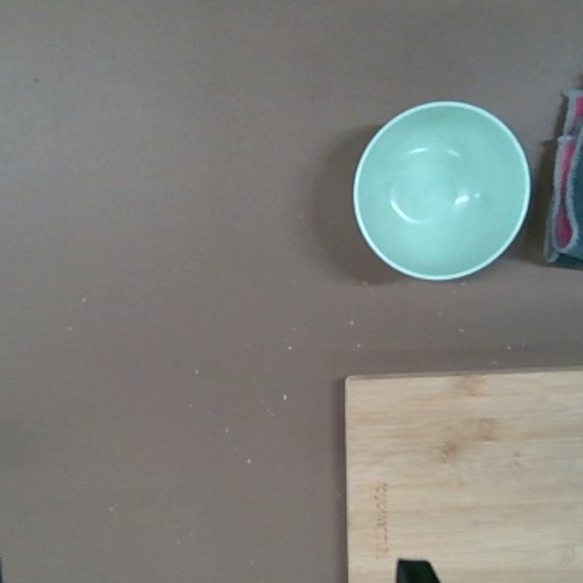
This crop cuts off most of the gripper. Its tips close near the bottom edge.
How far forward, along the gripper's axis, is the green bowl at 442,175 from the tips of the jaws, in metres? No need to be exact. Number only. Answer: 0.34
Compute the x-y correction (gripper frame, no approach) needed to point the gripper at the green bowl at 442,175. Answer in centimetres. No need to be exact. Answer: 16 to the right, 14 up
